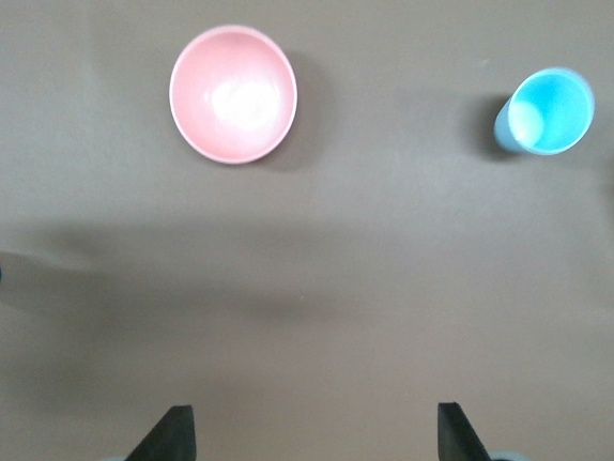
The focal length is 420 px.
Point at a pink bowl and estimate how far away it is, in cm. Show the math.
Pixel: (233, 95)
Endpoints: (222, 161), (244, 27)
Span in pixels = √((244 − 222)² + (161 − 27)²) = 136 px
Real span ≈ 13.8 cm
Distance from the camera = focal length × real span ÷ span in pixels = 420 × 13.8 ÷ 136 = 42.6 cm
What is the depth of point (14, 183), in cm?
51.1
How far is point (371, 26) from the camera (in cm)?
46.0
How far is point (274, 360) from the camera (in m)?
0.526
